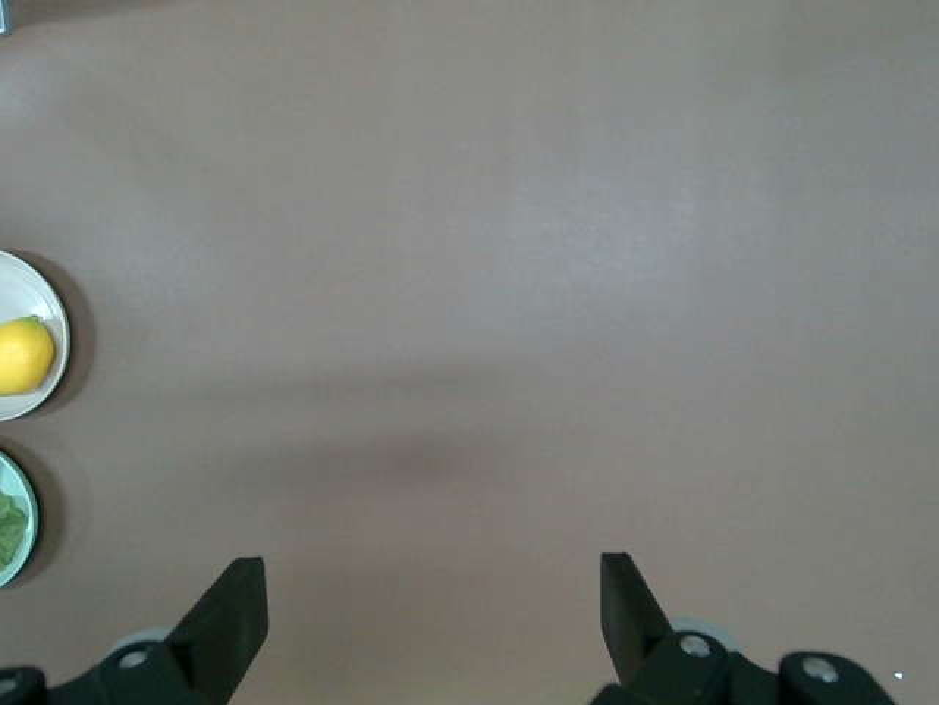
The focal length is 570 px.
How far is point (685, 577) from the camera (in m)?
0.635
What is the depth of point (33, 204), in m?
0.643
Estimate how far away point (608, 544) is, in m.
0.637
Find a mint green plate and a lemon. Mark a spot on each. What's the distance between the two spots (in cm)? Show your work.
Mint green plate: pixel (15, 483), depth ~ 65.2 cm
Lemon: pixel (27, 348), depth ~ 61.4 cm
Gap across the image ~ 16.2 cm
Depth gap = 65.2 - 61.4 = 3.8 cm
Straight-line distance = sqrt(gap across the image**2 + depth gap**2) = sqrt(16.2**2 + 3.8**2) = 16.6 cm
